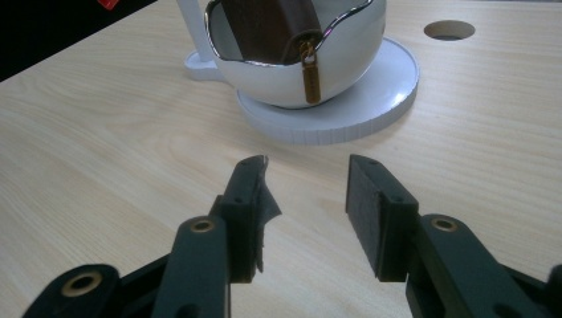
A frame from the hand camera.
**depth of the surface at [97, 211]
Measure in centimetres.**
It's roughly 22.1 cm from the lens.

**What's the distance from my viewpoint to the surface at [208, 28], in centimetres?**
Somewhere near 21.3 cm.

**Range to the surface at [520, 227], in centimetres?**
Roughly 15.8 cm.

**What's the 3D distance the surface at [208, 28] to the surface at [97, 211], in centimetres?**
My estimate is 16.3 cm.

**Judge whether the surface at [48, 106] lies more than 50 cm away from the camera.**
no

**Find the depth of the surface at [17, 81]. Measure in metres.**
It's 0.419 m away.

